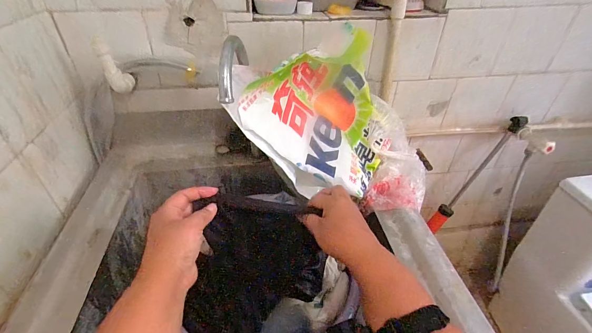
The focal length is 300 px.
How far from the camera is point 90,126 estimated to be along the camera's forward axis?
60.8 cm

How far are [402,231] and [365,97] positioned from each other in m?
0.258

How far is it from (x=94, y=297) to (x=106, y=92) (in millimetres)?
387

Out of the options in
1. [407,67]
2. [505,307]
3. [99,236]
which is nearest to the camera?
[99,236]

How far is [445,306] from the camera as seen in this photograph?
394mm

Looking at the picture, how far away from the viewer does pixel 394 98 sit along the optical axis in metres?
0.709

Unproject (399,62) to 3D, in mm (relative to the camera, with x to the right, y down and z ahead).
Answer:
(229, -230, 659)

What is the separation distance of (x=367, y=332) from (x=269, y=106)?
14.57 inches

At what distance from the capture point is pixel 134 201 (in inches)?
22.14

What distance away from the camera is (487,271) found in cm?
105.5

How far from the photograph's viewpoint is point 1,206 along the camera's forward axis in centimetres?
40.1

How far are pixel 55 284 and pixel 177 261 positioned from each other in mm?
221

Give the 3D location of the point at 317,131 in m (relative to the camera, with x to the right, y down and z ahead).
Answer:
(0.041, -0.066, 0.561)

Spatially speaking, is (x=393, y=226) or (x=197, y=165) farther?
(x=197, y=165)

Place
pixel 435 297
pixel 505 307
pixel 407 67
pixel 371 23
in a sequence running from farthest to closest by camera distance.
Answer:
pixel 505 307
pixel 407 67
pixel 371 23
pixel 435 297

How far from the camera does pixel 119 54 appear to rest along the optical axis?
570 mm

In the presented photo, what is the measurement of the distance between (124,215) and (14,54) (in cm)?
29.8

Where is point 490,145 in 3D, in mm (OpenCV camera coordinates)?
(532, -57, 816)

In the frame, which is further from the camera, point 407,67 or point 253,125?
point 407,67

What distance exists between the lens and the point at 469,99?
2.397 feet

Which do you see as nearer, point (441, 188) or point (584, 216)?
point (584, 216)

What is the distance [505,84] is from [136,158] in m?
0.870

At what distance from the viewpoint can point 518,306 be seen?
0.934 m
